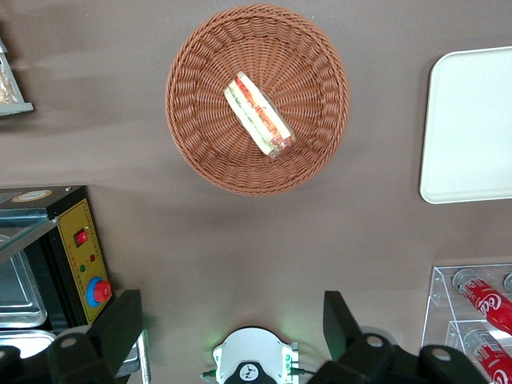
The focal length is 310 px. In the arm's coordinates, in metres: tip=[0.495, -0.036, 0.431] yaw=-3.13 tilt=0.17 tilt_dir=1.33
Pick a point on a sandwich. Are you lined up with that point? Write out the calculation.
Sandwich: pixel (258, 114)
Where the gripper would land: (259, 150)
Offset right in the picture ~ 0.002 m
Offset up in the picture ~ 0.069 m
Picture right, in the arm's axes = (cos(yaw), sin(yaw)) = (cos(-3.13), sin(-3.13)) = (-1.000, -0.012)
Picture up, in the arm's axes = (-sin(yaw), cos(yaw)) = (0.012, -1.000)
Move = offset right * picture right + offset up * picture up = 0.002 * (-1.000, -0.012) + 0.069 * (0.012, -1.000) = (-0.001, -0.069) m
New position = tip + move = (0.495, -0.036) + (-0.001, -0.069) = (0.494, -0.105) m
Distance to move = sqrt((-0.001)**2 + (-0.069)**2) = 0.069 m
Lined up (within 0.02 m)? 0.069 >= 0.02, so no
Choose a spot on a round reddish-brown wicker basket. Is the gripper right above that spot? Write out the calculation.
Round reddish-brown wicker basket: pixel (200, 137)
Where the gripper would land: (259, 150)
Offset right in the picture ~ -0.105 m
Offset up in the picture ~ 0.024 m
Picture right, in the arm's axes = (cos(yaw), sin(yaw)) = (cos(-3.13), sin(-3.13)) = (-1.000, -0.012)
Picture up, in the arm's axes = (-sin(yaw), cos(yaw)) = (0.012, -1.000)
Move = offset right * picture right + offset up * picture up = -0.105 * (-1.000, -0.012) + 0.024 * (0.012, -1.000) = (0.105, -0.023) m
New position = tip + move = (0.495, -0.036) + (0.105, -0.023) = (0.600, -0.059) m
Distance to move = sqrt(0.105**2 + (-0.023)**2) = 0.107 m
Lined up (within 0.02 m)? 0.107 >= 0.02, so no
